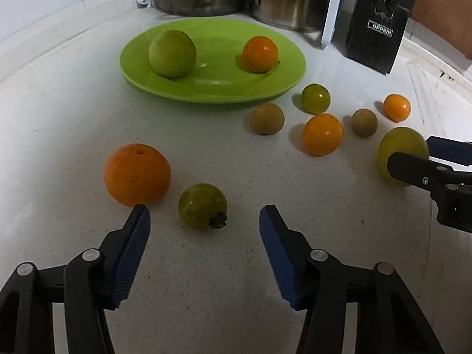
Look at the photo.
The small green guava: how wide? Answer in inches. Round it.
1
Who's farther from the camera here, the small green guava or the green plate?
green plate
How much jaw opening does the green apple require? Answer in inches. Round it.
2
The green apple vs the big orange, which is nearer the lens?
big orange
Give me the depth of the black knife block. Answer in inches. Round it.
9
